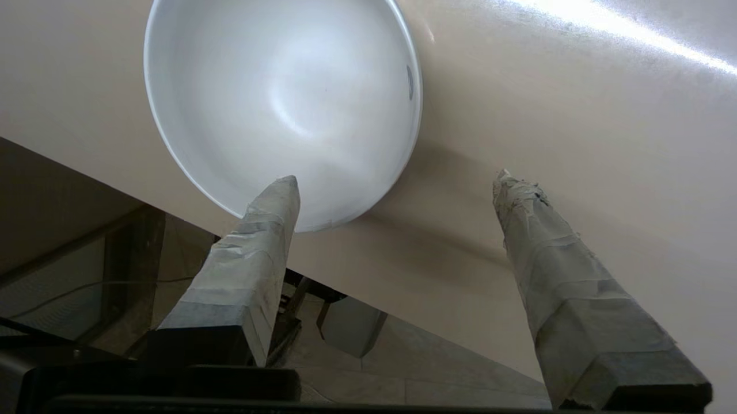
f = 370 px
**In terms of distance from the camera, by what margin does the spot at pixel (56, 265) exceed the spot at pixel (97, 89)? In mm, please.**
793 millimeters.

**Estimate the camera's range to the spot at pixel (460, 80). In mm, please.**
169 millimeters.

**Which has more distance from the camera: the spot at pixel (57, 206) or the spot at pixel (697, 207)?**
The spot at pixel (57, 206).

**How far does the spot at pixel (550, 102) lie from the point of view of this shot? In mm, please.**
165 millimeters.

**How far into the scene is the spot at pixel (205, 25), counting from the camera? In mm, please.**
156 millimeters.

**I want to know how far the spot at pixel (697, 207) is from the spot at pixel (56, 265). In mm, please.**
1326 millimeters.

